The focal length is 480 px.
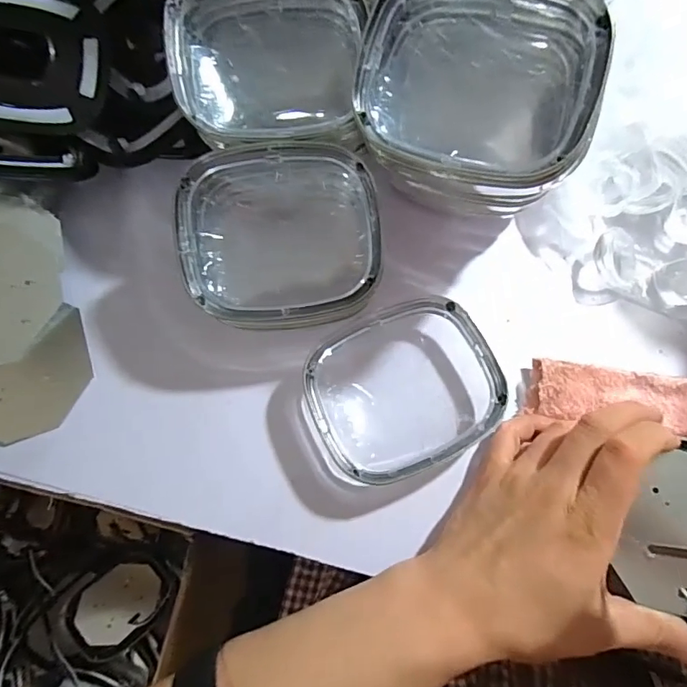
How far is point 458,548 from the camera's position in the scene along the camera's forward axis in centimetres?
25.3

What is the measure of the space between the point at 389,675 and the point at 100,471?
206 mm

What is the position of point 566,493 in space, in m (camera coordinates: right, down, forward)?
(0.115, 0.076, 0.242)

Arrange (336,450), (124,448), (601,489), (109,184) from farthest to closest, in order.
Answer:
1. (109,184)
2. (124,448)
3. (336,450)
4. (601,489)

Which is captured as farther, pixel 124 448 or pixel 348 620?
pixel 124 448

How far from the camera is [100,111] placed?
33.6cm

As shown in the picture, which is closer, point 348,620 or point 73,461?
point 348,620

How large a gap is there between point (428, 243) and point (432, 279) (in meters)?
0.03

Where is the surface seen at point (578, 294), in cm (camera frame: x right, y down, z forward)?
(17.5, -3.7, 34.3)

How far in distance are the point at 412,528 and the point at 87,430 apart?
216 mm

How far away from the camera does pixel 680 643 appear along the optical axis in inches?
9.09

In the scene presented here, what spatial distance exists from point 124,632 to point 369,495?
1.712 ft

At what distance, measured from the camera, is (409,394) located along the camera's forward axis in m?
0.32

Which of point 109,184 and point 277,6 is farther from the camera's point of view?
point 109,184

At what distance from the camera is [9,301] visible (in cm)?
33.3

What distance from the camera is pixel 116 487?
31.3cm

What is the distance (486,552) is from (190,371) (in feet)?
0.72

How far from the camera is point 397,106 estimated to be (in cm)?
26.1

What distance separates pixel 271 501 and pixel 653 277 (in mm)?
316

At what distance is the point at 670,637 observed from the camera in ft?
0.76

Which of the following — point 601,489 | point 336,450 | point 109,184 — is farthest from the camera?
point 109,184

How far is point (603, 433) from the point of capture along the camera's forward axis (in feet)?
0.81

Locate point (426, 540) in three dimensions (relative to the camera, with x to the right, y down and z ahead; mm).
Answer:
(51, 118, 292)
